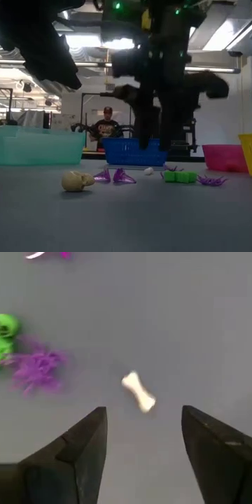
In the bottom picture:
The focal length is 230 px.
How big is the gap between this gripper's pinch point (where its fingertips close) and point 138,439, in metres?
0.045

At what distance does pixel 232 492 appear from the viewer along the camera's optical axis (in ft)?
0.220

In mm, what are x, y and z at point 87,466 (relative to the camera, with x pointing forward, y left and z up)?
(67, 11, -26)

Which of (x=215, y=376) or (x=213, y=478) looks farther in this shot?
(x=215, y=376)

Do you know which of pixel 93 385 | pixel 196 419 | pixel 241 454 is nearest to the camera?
pixel 241 454

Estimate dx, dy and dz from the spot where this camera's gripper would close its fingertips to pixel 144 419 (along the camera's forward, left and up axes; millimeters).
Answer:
(36, -2, -7)

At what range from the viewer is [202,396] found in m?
0.145

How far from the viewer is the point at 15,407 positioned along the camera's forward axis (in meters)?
0.135

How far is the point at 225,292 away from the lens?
13.0 centimetres

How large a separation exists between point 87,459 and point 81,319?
83 mm

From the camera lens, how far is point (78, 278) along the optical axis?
12.1cm

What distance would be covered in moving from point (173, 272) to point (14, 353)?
0.323ft

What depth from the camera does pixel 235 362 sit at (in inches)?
5.55

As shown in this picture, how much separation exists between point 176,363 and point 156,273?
0.170 feet

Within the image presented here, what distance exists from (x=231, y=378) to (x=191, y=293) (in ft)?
0.191

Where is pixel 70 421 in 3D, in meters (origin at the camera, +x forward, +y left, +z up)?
(0.141, 0.034, -0.027)

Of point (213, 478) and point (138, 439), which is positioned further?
point (138, 439)

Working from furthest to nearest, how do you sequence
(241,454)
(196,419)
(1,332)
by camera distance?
(1,332)
(196,419)
(241,454)

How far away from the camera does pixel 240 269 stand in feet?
0.419

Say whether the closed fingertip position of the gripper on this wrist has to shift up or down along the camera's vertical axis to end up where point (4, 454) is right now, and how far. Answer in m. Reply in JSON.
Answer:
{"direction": "down", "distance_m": 0.030}

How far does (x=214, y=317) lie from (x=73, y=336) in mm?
82

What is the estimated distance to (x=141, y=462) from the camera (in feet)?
0.500

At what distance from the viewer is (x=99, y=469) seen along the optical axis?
0.085 m

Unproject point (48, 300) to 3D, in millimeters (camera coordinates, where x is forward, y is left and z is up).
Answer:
(122, 42, 41)

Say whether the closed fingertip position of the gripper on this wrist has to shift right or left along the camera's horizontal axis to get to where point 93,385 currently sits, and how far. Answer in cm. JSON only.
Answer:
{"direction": "left", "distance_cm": 2.9}

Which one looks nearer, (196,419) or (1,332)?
(196,419)

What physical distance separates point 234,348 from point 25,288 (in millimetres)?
124
